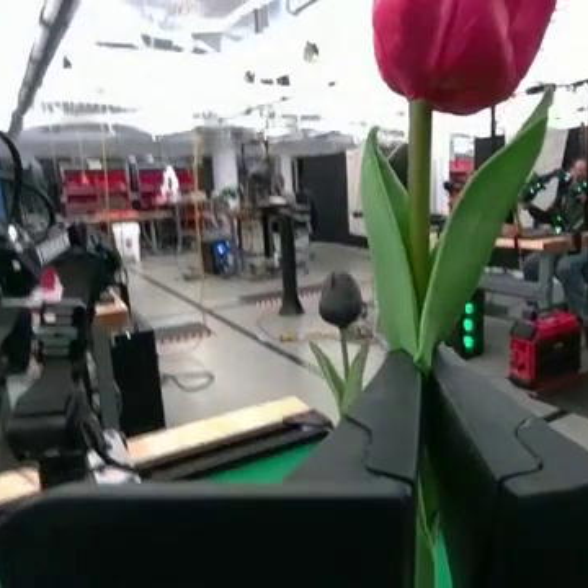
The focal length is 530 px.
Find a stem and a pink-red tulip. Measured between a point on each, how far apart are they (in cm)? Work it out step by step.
Stem: at (420, 113), depth ≈ 9.3 cm
Pink-red tulip: at (456, 46), depth ≈ 8.7 cm
Gap in the image plane ≈ 1.0 cm
Depth gap = 9.3 − 8.7 = 0.6 cm
Distance = √(gap in the image plane² + depth gap²) = √(1.0² + 0.6²) = 1.2 cm
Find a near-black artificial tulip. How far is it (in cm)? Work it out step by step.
Position in the image: (340, 307)
Opposite edges: (341, 271), (341, 329)
Size in the image = 329 − 271 = 58 px
True size ≈ 4.6 cm
Distance from the camera = focal length × true size / size in the image = 530 × 4.6 / 58 = 42.0 cm
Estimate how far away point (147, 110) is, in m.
5.000
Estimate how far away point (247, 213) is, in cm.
555.9
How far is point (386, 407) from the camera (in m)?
0.078
